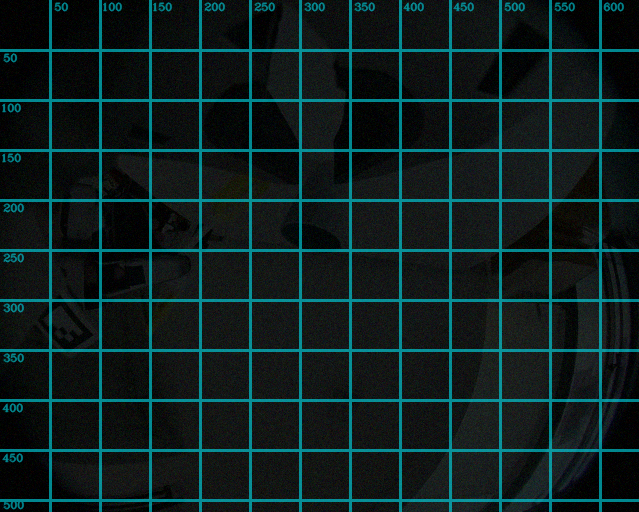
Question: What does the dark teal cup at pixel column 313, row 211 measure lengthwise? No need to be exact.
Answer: ~13 centimetres

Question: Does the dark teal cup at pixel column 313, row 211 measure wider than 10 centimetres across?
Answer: No

